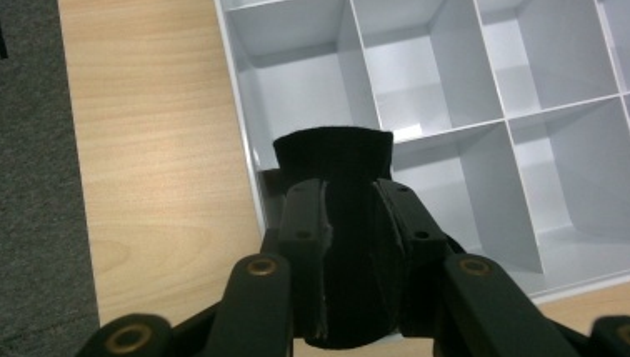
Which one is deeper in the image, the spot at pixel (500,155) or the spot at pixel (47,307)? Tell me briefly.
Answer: Probably the spot at pixel (47,307).
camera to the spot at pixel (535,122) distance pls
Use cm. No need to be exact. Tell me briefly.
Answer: Depth: 21 centimeters.
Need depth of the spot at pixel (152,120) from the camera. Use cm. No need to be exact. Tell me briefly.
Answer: Its depth is about 22 centimeters.
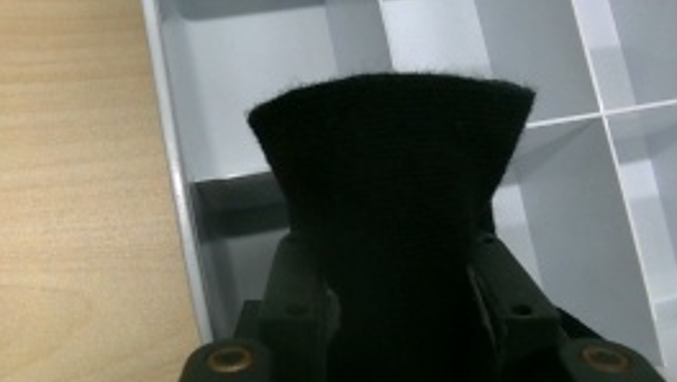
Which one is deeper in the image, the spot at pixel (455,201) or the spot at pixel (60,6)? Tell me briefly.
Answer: Probably the spot at pixel (60,6).
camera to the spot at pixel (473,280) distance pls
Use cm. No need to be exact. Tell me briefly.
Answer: Depth: 9 centimeters.
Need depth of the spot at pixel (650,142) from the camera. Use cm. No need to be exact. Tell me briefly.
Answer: Its depth is about 23 centimeters.
